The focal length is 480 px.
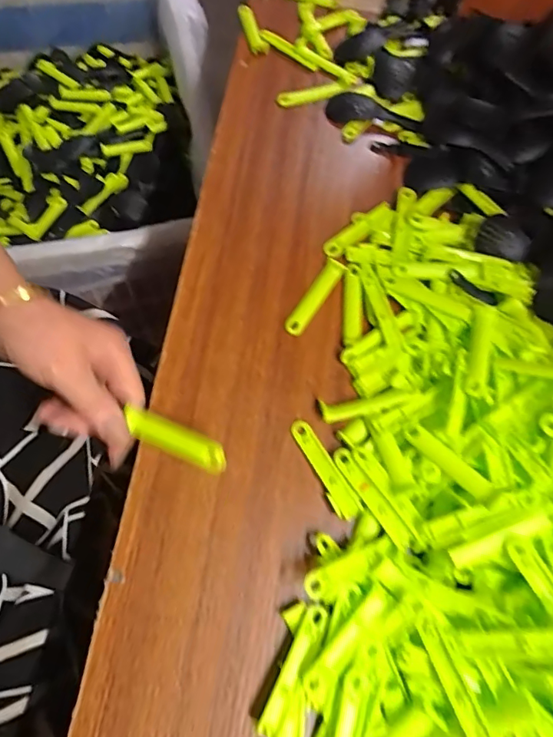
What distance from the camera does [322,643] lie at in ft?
1.05

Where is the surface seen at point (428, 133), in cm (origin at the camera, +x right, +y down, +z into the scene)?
(15.3, -23.8, 47.7)

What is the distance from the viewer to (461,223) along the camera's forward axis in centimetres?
44.1

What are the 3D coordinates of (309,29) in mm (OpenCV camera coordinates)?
(38, -386, 522)

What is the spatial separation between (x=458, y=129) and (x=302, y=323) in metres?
0.26

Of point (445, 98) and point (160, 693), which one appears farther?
point (445, 98)

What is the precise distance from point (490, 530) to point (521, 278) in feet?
0.73

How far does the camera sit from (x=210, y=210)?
1.402 feet

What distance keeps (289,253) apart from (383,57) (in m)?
0.28

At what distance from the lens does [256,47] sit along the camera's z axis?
503mm

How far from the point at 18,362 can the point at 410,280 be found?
315 millimetres

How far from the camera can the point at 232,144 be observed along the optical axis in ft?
1.49

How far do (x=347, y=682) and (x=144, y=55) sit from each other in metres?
1.11

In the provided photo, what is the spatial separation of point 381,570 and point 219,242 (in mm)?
285

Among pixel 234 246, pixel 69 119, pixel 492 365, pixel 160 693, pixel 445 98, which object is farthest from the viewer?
pixel 69 119

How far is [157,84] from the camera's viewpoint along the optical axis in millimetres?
840

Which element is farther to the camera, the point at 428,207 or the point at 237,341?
the point at 428,207

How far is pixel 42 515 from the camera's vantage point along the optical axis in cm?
39.7

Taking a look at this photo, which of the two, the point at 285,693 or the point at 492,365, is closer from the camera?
the point at 285,693

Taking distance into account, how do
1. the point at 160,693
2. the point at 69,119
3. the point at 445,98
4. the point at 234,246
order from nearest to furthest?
the point at 160,693
the point at 234,246
the point at 445,98
the point at 69,119

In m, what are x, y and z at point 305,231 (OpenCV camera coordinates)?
(0.026, -0.125, 0.430)

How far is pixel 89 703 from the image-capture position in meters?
0.30

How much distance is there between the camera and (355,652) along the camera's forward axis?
1.029ft
